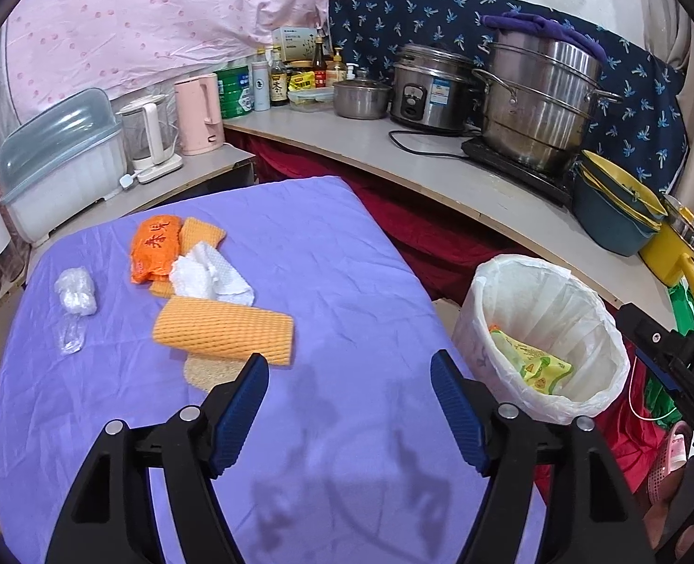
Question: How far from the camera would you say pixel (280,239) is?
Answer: 395 millimetres.

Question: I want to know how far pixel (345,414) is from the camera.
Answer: 235 millimetres.

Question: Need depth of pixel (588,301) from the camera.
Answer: 322 millimetres.

